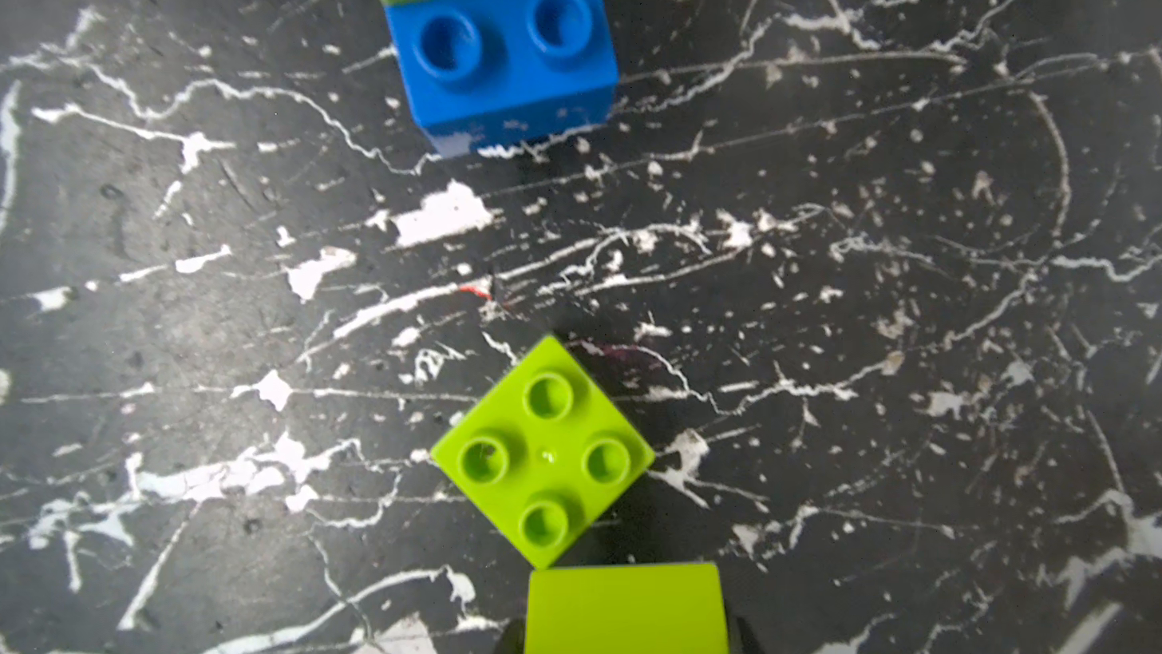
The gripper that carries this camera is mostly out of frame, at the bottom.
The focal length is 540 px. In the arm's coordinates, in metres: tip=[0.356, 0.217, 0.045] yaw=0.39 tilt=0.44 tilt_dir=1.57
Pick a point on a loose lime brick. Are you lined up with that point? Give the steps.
Loose lime brick: at (543, 453)
Going straight down, the gripper lands at: (637, 646)
Gap right in the image ≈ -0.016 m
Gap up in the image ≈ 0.029 m
Image right, in the arm's axes = (cos(yaw), sin(yaw)) = (cos(0.39), sin(0.39)) = (0.925, 0.380)
Image up, in the arm's axes = (-sin(yaw), cos(yaw)) = (-0.380, 0.925)
Move = gap right · image right + gap up · image up = -0.016 · (0.925, 0.380) + 0.029 · (-0.380, 0.925) = (-0.026, 0.021) m
Target = tip + move = (0.356, 0.217) + (-0.026, 0.021) = (0.330, 0.238) m
Length of the move = √((-0.026)² + 0.021²) = 0.033 m
Lined up (within 0.02 m)? 0.033 ≥ 0.02, so no
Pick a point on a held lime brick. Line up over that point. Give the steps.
Held lime brick: at (624, 606)
Going straight down, the gripper lands at: (637, 646)
Gap right in the image ≈ -0.005 m
Gap up in the image ≈ 0.013 m
Image right, in the arm's axes = (cos(yaw), sin(yaw)) = (cos(0.39), sin(0.39)) = (0.925, 0.380)
Image up, in the arm's axes = (-sin(yaw), cos(yaw)) = (-0.380, 0.925)
Move = gap right · image right + gap up · image up = -0.005 · (0.925, 0.380) + 0.013 · (-0.380, 0.925) = (-0.010, 0.010) m
Target = tip + move = (0.356, 0.217) + (-0.010, 0.010) = (0.346, 0.227) m
Length of the move = √((-0.010)² + 0.010²) = 0.014 m
Lined up to begin with (within 0.02 m)? 0.014 < 0.02, so yes
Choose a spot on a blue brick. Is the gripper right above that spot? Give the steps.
Blue brick: at (508, 63)
Going straight down, the gripper lands at: (637, 646)
Gap right in the image ≈ -0.022 m
Gap up in the image ≈ 0.089 m
Image right, in the arm's axes = (cos(yaw), sin(yaw)) = (cos(0.39), sin(0.39)) = (0.925, 0.380)
Image up, in the arm's axes = (-sin(yaw), cos(yaw)) = (-0.380, 0.925)
Move = gap right · image right + gap up · image up = -0.022 · (0.925, 0.380) + 0.089 · (-0.380, 0.925) = (-0.054, 0.074) m
Target = tip + move = (0.356, 0.217) + (-0.054, 0.074) = (0.302, 0.291) m
Length of the move = √((-0.054)² + 0.074²) = 0.092 m
Lined up (within 0.02 m)? 0.092 ≥ 0.02, so no
